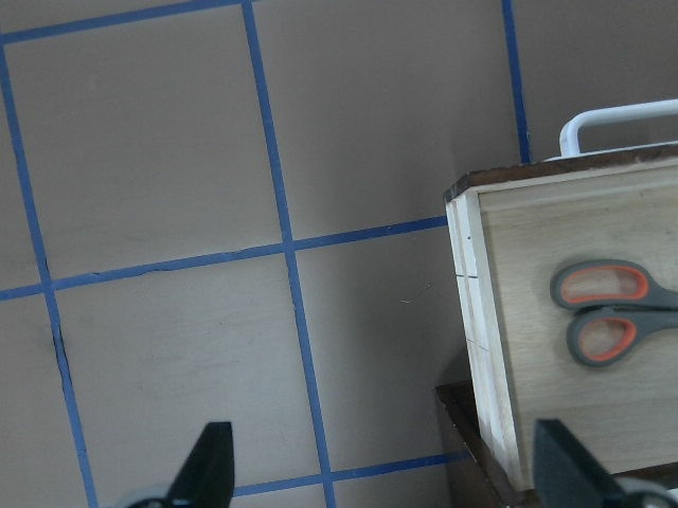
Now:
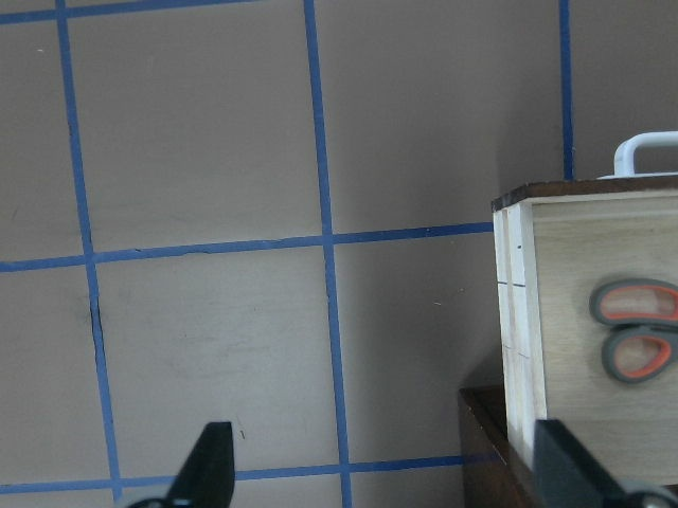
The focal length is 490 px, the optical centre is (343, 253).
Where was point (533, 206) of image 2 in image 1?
[479, 195]
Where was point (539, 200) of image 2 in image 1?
[484, 188]
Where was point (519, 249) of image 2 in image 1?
[469, 240]
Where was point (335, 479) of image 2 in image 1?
[318, 490]
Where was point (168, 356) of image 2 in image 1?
[137, 379]
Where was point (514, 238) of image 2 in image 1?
[464, 229]
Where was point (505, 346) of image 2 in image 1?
[469, 339]
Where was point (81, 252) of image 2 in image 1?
[38, 281]
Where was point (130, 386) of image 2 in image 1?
[101, 413]
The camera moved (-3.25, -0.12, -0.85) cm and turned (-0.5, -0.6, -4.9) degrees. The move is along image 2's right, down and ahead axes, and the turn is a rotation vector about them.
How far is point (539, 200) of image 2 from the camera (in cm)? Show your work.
In image 1: (484, 188)
Lens distortion: small
Without the rotation = (484, 188) rotated by (0.5, 0.6, 4.9) degrees = (495, 196)
Disparity in x = 495 - 539 = -44 px
Pixels from centre = 495 - 343 = 152 px
Depth = (focal length · move right - pixels from centre · move ahead) / disparity = (490 · (-3.25) - 152 · (-0.85)) / (-44) = (-1592.5 - (-129.2)) / (-44) = -1463.3 / (-44) = 33.3 cm
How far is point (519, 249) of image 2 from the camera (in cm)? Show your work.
In image 1: (469, 240)
Lens distortion: small
Without the rotation = (469, 240) rotated by (0.5, 0.6, 4.9) degrees = (475, 247)
Disparity in x = 475 - 519 = -44 px
Pixels from centre = 475 - 343 = 132 px
Depth = (focal length · move right - pixels from centre · move ahead) / disparity = (490 · (-3.25) - 132 · (-0.85)) / (-44) = (-1592.5 - (-112.2)) / (-44) = -1480.3 / (-44) = 33.6 cm
